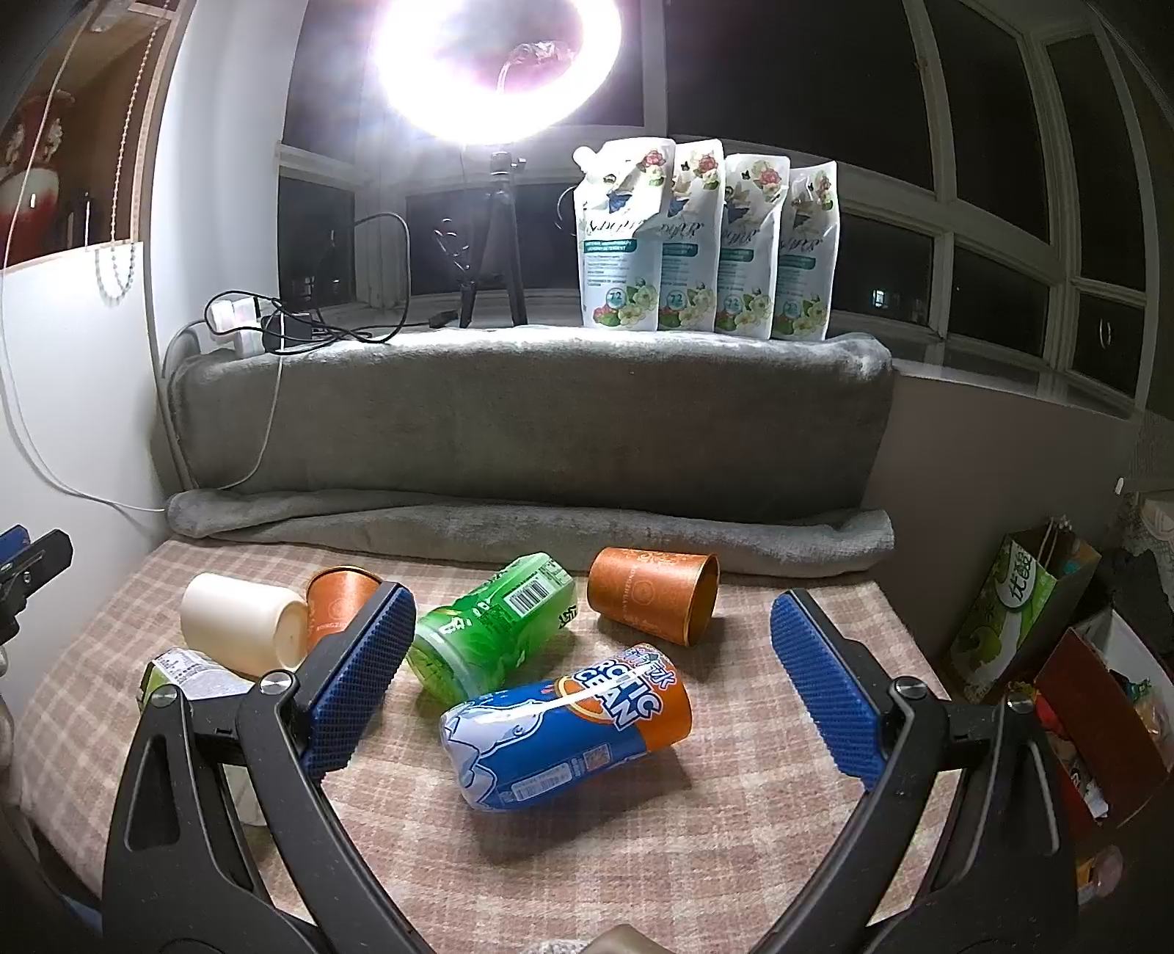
Q: If the orange cup at pixel <666, 594> and the green can at pixel <470, 643> were swept rightward together in the camera's view, which of the orange cup at pixel <666, 594> or the green can at pixel <470, 643> would be at the back, liable to be bumped from behind?
A: the green can
Q: If the gripper traveled in a straight line from the camera to each object, which trip would be longer, the orange cup at pixel <666, 594> or the blue can at pixel <527, 743>?
A: the orange cup
Q: In a copy of this image mirrored top-to-bottom, is the green can at pixel <470, 643> to the right or left of the orange cup at pixel <666, 594>?
A: left
